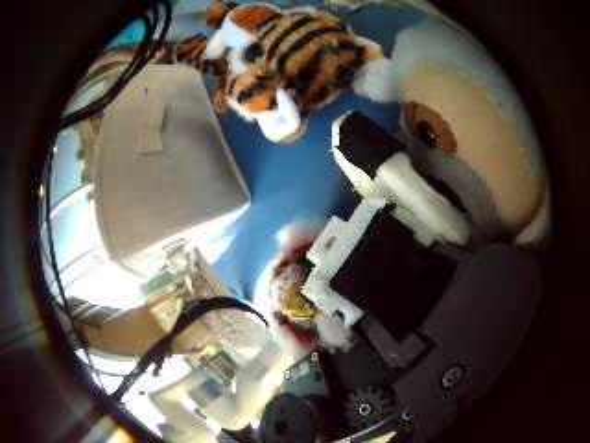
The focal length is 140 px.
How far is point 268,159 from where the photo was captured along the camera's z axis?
13.6cm

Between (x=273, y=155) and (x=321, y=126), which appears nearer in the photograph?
(x=321, y=126)

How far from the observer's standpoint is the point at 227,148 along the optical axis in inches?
6.17

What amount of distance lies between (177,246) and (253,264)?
121mm

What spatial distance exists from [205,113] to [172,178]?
11.6cm

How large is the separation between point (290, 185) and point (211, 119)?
0.504 ft

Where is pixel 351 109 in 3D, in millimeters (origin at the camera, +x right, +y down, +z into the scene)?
(41, -79, 82)

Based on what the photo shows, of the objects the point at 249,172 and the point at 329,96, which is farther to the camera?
the point at 249,172

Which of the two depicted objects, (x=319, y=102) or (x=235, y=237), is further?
(x=235, y=237)

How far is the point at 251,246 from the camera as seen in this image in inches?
8.02

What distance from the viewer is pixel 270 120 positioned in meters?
0.076

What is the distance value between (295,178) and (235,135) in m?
0.102

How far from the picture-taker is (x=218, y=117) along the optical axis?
0.505 feet

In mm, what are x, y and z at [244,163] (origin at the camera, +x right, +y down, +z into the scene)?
(-61, -65, 155)

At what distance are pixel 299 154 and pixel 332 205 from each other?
53 mm

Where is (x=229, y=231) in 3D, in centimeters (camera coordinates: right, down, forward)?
(-11.4, 2.4, 22.8)

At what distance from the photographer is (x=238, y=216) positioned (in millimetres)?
197

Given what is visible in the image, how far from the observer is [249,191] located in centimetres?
16.4

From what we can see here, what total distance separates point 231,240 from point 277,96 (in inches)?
9.05

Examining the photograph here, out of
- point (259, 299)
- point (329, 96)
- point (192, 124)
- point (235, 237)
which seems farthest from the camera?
point (259, 299)

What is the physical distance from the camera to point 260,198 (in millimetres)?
159

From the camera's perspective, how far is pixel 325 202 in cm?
11.8

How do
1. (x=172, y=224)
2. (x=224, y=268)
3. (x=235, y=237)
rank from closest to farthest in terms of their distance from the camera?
(x=172, y=224) < (x=235, y=237) < (x=224, y=268)
